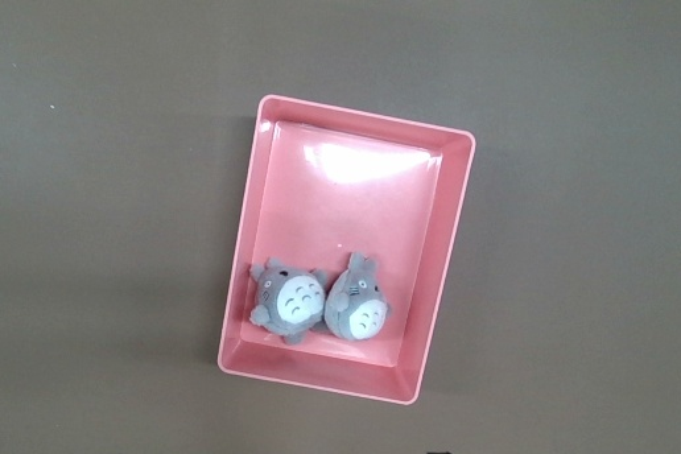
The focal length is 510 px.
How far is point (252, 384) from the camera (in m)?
0.713
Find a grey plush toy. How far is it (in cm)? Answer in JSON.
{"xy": [289, 293], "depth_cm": 62.6}
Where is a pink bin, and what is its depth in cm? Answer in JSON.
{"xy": [342, 181], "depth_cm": 66.2}
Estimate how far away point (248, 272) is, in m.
0.680
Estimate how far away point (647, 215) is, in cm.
65.9
